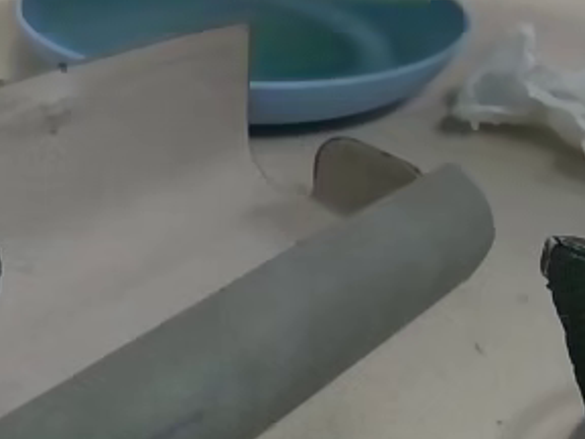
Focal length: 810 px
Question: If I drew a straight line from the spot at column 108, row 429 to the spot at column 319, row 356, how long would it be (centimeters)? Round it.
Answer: 6 cm

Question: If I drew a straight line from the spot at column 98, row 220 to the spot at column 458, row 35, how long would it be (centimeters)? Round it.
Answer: 17 cm

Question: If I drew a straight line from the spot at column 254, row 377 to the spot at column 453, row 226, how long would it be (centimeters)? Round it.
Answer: 8 cm

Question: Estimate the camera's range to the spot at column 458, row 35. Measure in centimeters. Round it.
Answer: 32 cm

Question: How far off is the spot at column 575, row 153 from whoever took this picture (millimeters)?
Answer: 306 mm

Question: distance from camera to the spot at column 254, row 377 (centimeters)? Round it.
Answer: 17 cm

